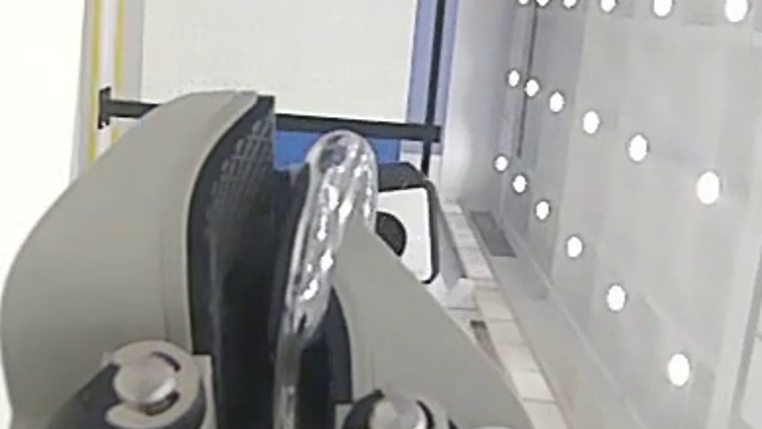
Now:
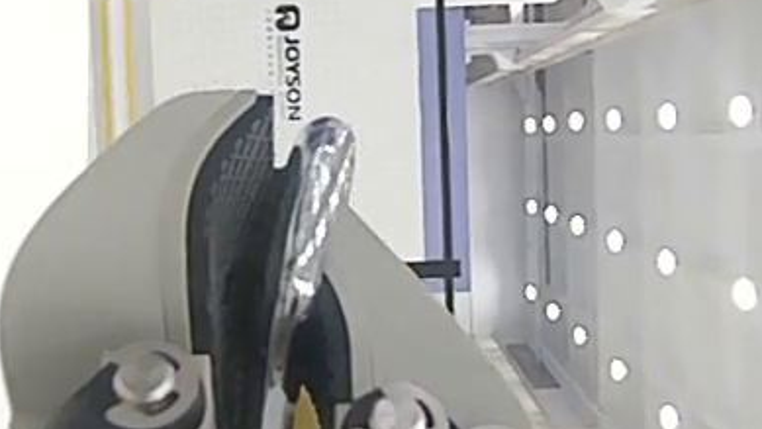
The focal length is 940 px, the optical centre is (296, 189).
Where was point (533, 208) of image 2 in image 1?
[515, 80]
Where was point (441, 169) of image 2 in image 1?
[433, 31]
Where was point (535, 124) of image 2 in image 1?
out of view
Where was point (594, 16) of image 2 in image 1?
out of view
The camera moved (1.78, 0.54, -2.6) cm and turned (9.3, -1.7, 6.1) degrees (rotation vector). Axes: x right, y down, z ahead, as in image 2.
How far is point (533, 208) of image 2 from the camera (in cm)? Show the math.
Same point in image 1: (515, 80)
Lens distortion: small
With the camera's turn undone = (515, 80) rotated by (-9.3, 1.7, -6.1) degrees = (538, 208)
Shift in x = 538 - 533 = 5 px, too small to triangulate
Estimated depth ≈ 671.9 cm
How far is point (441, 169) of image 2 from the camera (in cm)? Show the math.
Same point in image 1: (433, 31)
Lens distortion: small
With the camera's turn undone = (433, 31) rotated by (-9.3, 1.7, -6.1) degrees = (450, 169)
Shift in x = 450 - 441 = 9 px, too small to triangulate
Estimated depth ≈ 298.4 cm
